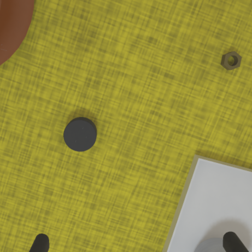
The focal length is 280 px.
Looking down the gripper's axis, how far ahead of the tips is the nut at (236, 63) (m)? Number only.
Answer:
0.192
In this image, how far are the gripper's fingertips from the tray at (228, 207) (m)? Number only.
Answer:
0.251
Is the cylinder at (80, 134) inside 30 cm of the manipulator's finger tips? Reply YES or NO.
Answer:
YES
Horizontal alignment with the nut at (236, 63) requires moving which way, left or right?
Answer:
right
